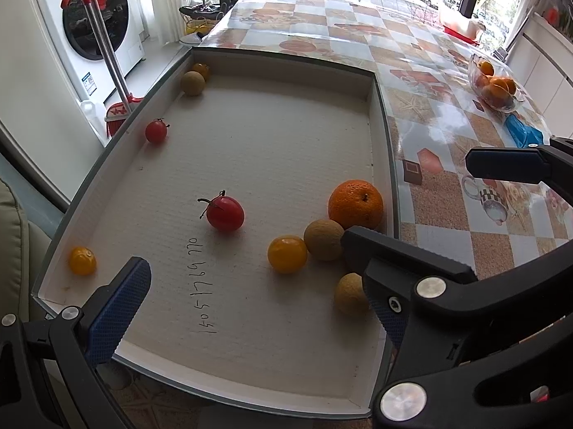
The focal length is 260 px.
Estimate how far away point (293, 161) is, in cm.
20.1
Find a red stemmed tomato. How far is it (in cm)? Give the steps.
Position in the image: (225, 214)
Endpoints: (210, 224), (231, 197)
Size in pixels = √((231 − 210)² + (224 − 197)²) = 34 px
Real size ≈ 2.1 cm
Distance = focal length × real size / size in pixels = 260 × 2.1 / 34 = 16.1 cm
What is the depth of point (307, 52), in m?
0.314
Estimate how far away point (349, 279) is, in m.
0.130
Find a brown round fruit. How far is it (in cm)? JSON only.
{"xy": [323, 238], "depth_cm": 14.1}
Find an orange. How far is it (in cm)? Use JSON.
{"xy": [356, 204], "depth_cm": 14.5}
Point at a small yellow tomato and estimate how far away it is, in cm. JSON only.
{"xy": [82, 261], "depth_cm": 13.9}
